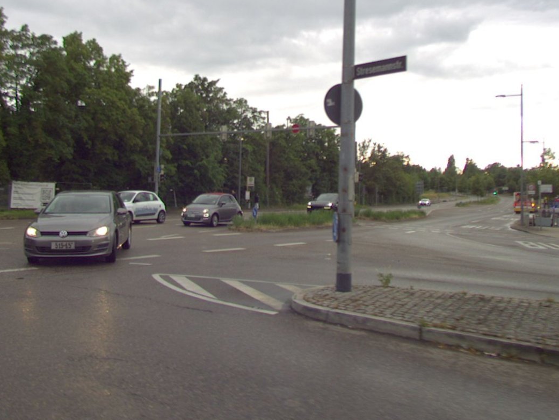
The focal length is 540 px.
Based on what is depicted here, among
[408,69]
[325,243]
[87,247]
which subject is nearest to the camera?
[408,69]

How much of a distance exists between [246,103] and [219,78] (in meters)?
5.64

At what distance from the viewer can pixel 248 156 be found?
5878cm

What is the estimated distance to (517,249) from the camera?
58.0 ft

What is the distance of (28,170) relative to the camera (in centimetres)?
3353

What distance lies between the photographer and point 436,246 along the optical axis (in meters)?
17.8

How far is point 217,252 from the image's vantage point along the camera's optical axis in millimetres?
12983

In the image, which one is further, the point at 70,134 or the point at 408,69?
the point at 70,134

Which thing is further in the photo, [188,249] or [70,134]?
[70,134]

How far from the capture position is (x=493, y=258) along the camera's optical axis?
1448 cm

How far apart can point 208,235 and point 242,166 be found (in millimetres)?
39080

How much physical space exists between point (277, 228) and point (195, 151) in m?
28.6

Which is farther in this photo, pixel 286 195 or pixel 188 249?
pixel 286 195

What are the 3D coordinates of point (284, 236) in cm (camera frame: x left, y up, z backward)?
(-15, -88, -1862)

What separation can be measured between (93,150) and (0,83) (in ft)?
37.5

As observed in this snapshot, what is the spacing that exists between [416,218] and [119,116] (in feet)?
79.2

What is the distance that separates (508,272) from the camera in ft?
36.8

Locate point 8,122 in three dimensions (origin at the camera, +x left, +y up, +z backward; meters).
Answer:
(15.91, 4.96, -30.14)

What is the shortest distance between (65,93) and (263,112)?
34.3 m

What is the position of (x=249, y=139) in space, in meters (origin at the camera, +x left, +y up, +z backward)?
(3.67, 8.53, -65.59)

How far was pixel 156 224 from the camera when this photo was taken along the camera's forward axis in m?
23.9

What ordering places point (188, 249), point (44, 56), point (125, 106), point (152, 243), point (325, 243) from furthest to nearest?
1. point (125, 106)
2. point (44, 56)
3. point (325, 243)
4. point (152, 243)
5. point (188, 249)

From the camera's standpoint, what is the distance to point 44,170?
38.5 metres
